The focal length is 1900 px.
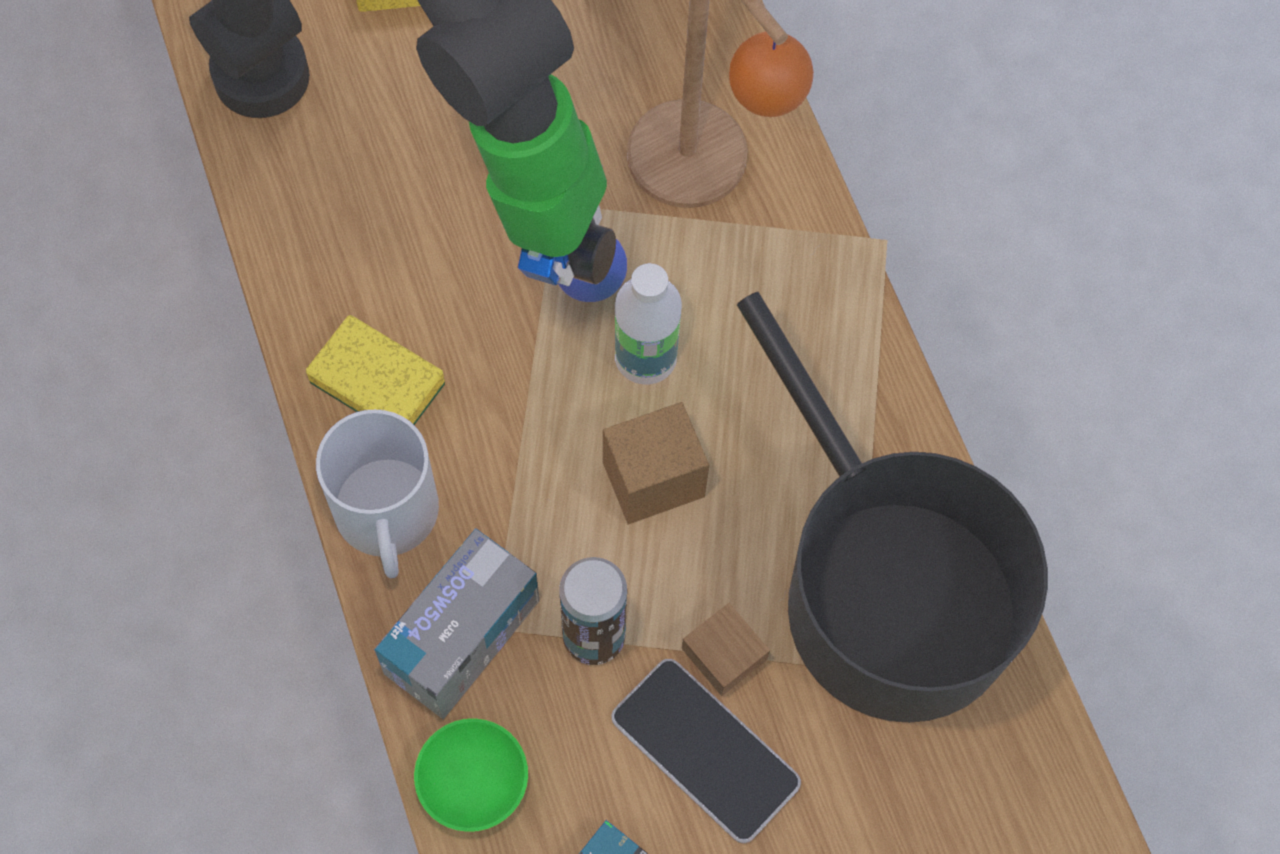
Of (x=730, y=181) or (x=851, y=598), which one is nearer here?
(x=851, y=598)

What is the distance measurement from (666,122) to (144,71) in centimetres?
111.1

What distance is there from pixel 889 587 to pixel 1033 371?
922mm

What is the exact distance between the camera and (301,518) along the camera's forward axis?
2370 mm

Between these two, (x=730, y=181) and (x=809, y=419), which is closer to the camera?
(x=809, y=419)

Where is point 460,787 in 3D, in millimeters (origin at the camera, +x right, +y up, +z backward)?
(-146, -294, -1549)

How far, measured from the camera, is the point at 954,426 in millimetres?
1684

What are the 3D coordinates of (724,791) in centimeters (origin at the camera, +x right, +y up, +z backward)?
(6.9, -29.7, -154.8)

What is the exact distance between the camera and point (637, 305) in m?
1.58

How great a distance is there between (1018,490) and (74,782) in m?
1.21

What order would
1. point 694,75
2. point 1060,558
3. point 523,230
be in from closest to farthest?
1. point 523,230
2. point 694,75
3. point 1060,558

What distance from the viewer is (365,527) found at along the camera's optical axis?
1.56 metres

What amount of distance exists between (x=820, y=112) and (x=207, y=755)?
117.5cm

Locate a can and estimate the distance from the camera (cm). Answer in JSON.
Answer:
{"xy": [593, 610], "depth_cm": 147.1}

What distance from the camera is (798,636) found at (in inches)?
61.81

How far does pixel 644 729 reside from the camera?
1.57m

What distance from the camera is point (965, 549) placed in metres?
1.63

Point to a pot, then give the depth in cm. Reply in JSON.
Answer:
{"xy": [904, 568], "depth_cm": 162.5}

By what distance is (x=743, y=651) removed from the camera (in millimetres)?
1567
